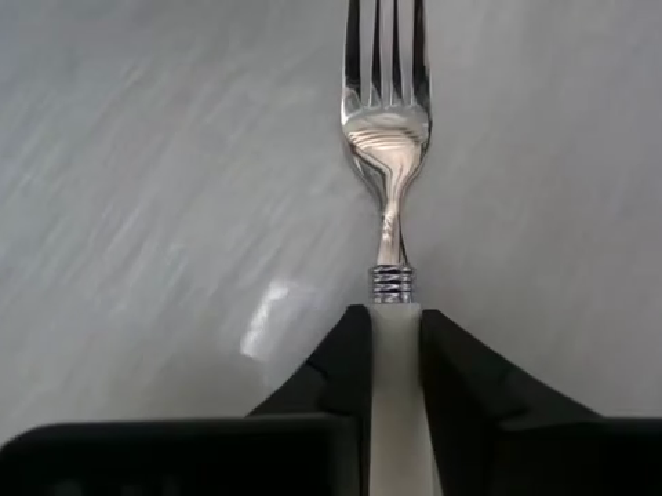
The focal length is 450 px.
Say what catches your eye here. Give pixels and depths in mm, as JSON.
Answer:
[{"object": "white-handled fork", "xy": [386, 164], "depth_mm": 104}]

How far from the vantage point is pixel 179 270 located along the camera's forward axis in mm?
109

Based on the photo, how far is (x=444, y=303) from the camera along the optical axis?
0.10 meters

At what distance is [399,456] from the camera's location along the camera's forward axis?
10.0 cm

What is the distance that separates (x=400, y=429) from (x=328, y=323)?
2.9 centimetres

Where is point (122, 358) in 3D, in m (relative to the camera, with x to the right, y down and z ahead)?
(-0.051, 0.027, 0.110)

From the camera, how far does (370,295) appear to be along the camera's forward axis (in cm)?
10.3

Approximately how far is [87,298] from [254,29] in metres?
0.08

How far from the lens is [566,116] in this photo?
0.334 feet

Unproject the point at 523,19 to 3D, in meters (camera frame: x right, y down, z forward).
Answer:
(0.046, -0.054, 0.103)

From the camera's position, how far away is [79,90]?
111 mm

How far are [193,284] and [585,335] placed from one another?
0.306ft

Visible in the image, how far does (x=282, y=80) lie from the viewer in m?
0.11

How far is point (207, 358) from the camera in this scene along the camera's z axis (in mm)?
108

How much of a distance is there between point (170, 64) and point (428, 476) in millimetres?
115
